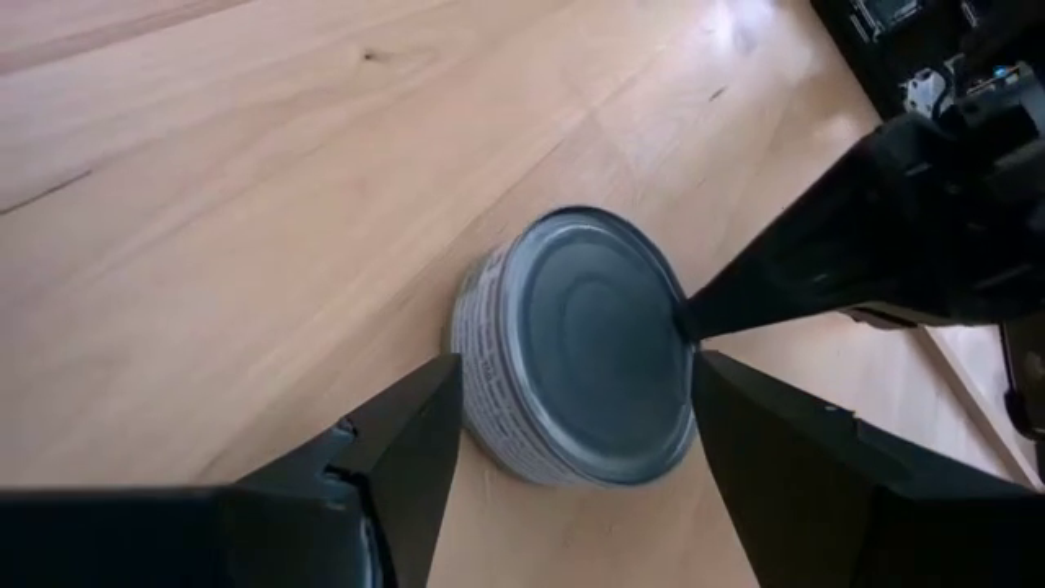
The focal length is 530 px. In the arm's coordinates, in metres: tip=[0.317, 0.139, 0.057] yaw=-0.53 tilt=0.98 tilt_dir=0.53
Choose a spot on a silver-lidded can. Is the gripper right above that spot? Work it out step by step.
Silver-lidded can: at (572, 345)
Where the gripper would land: (429, 432)
Offset right in the picture ≈ 0.030 m
Offset up in the picture ≈ 0.024 m
Picture right, in the arm's axes = (cos(yaw), sin(yaw)) = (cos(-0.53), sin(-0.53)) = (0.863, -0.506)
Picture up, in the arm's axes = (-sin(yaw), cos(yaw)) = (0.506, 0.863)
Move = offset right × picture right + offset up × picture up = 0.030 × (0.863, -0.506) + 0.024 × (0.506, 0.863) = (0.038, 0.006) m
Goal = tip + move = (0.317, 0.139) + (0.038, 0.006) = (0.355, 0.145) m
Distance to move = √(0.038² + 0.006²) = 0.038 m
Lined up (within 0.02 m)? 0.038 ≥ 0.02, so no
